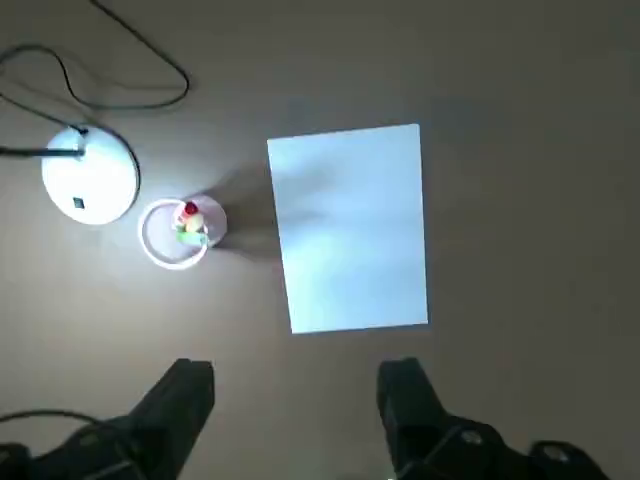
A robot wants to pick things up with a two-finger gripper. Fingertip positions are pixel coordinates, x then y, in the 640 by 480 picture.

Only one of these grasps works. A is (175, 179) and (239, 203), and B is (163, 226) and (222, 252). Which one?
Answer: B

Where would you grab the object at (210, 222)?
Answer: [[180, 197], [199, 266]]

